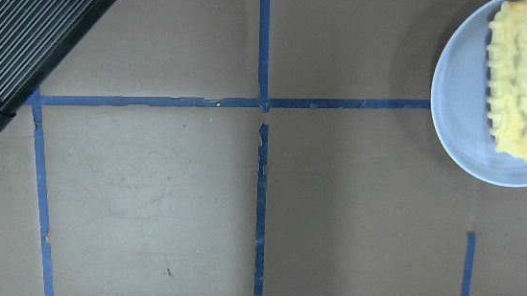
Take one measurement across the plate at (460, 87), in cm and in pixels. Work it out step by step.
Physical span ~ 17.0 cm
Edge pixels: (479, 9), (479, 178)
Span in the image = 178 - 9 = 169 px
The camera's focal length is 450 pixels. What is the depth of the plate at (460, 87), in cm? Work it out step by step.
Depth = focal length * physical span / span in the image = 450 * 17.0 / 169 = 45.3 cm
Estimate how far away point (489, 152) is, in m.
0.476
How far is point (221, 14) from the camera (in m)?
0.452
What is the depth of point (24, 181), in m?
0.487
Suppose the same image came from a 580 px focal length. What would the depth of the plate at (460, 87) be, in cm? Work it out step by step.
Depth = focal length * physical span / span in the image = 580 * 17.0 / 169 = 58.3 cm
